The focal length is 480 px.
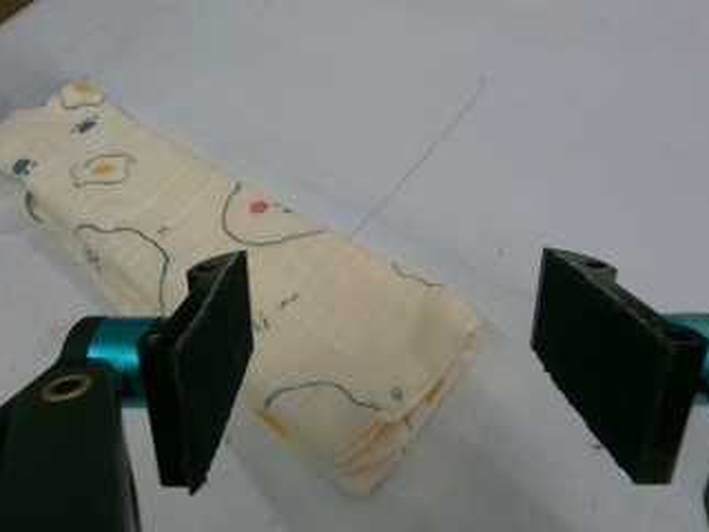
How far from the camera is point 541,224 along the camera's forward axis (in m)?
0.18

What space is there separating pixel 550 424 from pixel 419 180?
11.0cm

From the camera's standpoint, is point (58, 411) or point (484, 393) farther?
point (484, 393)

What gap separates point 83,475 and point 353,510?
0.363 feet

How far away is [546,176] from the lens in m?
0.19

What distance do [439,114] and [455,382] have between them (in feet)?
0.43

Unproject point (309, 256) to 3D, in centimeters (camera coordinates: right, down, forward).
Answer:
(-1.7, -0.4, 17.6)

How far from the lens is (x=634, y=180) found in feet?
0.60

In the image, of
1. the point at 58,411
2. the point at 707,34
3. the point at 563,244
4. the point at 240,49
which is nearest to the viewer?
the point at 58,411

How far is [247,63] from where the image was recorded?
299mm

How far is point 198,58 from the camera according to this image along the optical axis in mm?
319

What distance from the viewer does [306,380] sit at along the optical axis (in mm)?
138

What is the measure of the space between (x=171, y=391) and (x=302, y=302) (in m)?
0.10

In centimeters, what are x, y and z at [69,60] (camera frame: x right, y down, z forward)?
(-22.4, -16.2, 37.1)

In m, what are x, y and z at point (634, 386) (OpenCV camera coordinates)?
(0.043, 0.018, 0.074)

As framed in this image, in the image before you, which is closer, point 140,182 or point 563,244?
point 563,244

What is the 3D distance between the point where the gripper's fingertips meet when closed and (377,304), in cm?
4.6

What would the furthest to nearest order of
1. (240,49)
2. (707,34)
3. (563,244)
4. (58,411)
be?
(240,49)
(707,34)
(563,244)
(58,411)

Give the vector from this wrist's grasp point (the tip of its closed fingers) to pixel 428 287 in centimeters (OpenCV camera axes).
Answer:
(1.8, 0.0, 4.6)

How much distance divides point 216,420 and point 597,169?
0.17 meters

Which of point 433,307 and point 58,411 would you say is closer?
point 58,411

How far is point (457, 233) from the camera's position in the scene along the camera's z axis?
0.620ft

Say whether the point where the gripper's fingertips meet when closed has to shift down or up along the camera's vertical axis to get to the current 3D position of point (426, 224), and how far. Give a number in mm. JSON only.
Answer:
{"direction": "up", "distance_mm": 23}

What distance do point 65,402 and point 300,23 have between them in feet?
0.99

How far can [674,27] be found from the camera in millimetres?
220

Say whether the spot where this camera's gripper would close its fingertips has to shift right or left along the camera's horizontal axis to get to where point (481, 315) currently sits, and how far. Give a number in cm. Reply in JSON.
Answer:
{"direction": "right", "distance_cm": 3.8}

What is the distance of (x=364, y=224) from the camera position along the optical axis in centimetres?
20.3
